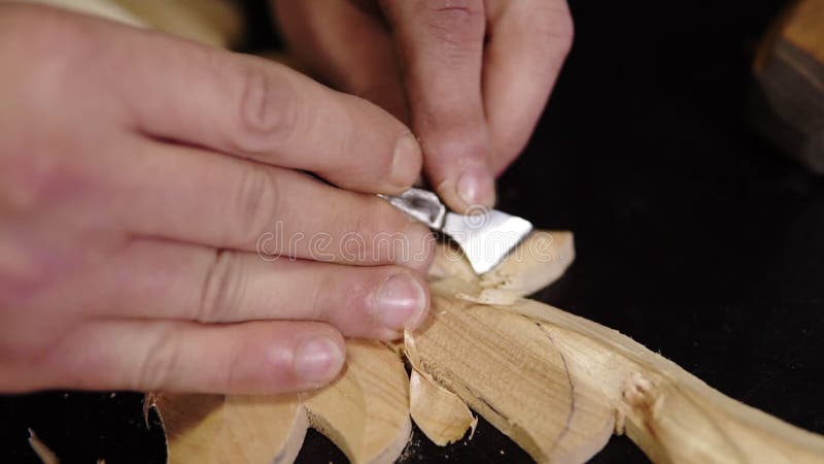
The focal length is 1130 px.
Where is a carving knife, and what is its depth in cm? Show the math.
Position in the image: (466, 228)
Endpoints: (379, 195), (516, 245)
Apparent size = sqrt((516 - 379)^2 + (245 - 195)^2) = 146 px
Physical size ≈ 3.4 cm
Depth = focal length * physical size / apparent size = 1130 * 3.4 / 146 = 26.3 cm
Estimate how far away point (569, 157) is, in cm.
31.8
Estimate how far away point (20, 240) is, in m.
0.200
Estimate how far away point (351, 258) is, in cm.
24.4
